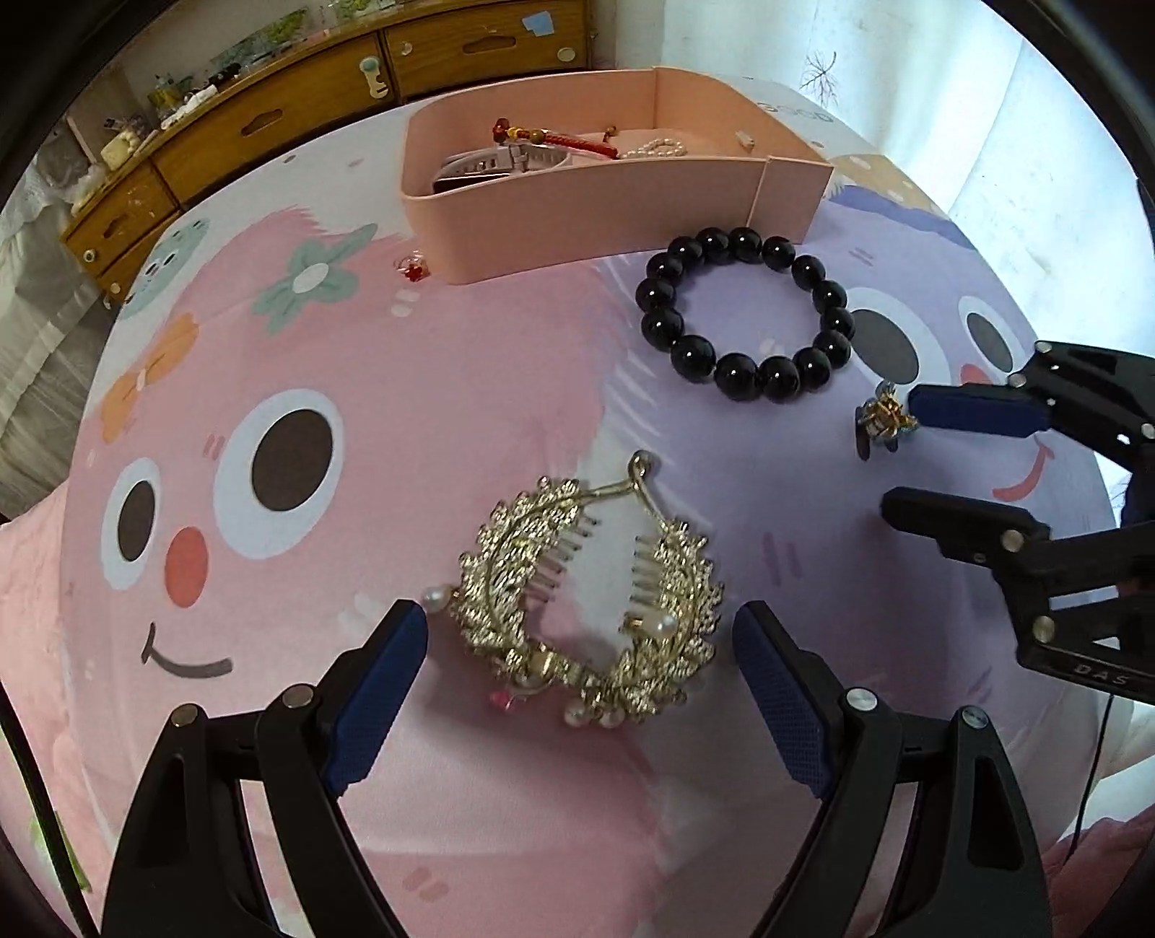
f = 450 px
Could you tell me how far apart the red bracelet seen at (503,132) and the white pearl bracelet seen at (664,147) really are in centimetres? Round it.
Around 10cm.

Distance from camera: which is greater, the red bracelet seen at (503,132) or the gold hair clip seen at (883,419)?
The red bracelet.

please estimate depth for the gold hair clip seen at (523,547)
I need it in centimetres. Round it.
Around 12cm.

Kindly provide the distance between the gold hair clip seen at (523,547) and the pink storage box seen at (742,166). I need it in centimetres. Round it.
Around 16cm.

